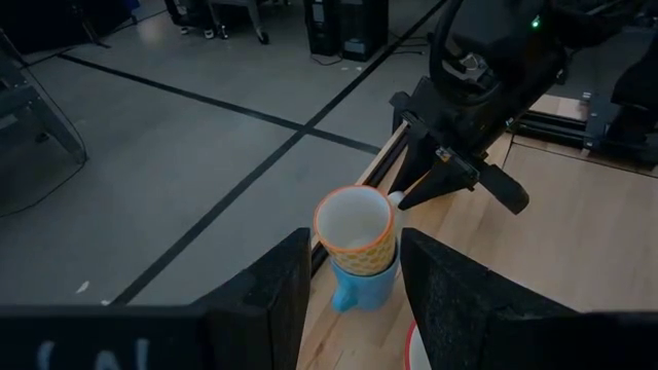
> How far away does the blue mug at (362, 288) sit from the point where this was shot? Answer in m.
0.39
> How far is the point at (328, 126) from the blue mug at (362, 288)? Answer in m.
2.01
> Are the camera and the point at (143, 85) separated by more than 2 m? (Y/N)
Y
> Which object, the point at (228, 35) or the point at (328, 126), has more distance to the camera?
point at (228, 35)
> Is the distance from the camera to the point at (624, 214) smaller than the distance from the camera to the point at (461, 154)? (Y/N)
N
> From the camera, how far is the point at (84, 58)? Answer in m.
3.87
